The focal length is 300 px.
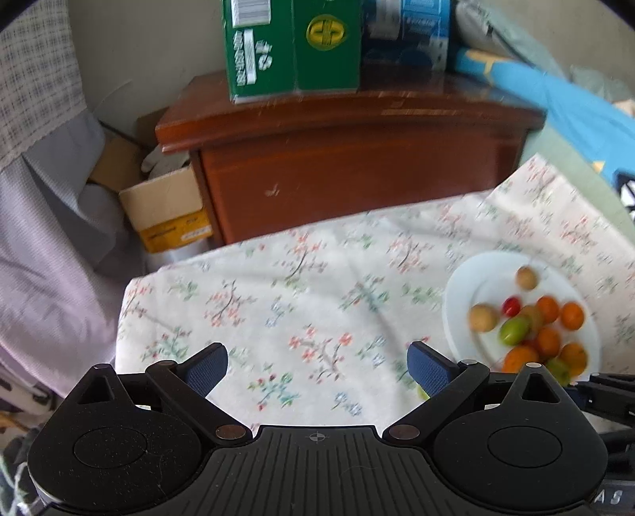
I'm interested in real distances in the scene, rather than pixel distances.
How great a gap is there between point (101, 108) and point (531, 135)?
0.832 meters

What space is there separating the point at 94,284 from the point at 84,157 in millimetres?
194

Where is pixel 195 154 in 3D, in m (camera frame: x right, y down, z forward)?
(-0.118, -0.115, 0.251)

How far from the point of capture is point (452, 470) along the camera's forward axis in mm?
43

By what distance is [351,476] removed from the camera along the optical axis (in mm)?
45

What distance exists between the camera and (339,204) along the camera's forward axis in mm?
339

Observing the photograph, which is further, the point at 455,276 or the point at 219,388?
the point at 455,276

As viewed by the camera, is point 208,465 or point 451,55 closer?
point 208,465

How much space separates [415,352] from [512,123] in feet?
1.164

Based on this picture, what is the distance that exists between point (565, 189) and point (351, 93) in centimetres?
32.9

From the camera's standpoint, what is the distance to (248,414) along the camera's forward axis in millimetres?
216

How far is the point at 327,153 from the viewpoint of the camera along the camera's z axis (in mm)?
284

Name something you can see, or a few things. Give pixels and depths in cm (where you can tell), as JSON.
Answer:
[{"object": "blue package", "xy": [408, 31], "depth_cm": 36.2}, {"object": "open cardboard box", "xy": [166, 206], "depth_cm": 39.4}, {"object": "green carton", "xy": [293, 47], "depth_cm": 19.1}, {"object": "checked curtain", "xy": [35, 71]}, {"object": "floral cloth", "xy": [301, 286], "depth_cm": 30.0}, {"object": "reddish-brown wooden cabinet", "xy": [349, 158], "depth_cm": 29.5}]

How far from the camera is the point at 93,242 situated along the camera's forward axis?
0.343m

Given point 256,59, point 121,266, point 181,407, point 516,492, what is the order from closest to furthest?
point 516,492
point 181,407
point 256,59
point 121,266

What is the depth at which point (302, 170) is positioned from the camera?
29.0cm

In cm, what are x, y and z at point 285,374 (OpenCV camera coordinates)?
(-2.8, 8.4, 24.1)

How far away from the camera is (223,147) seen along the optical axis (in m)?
0.247
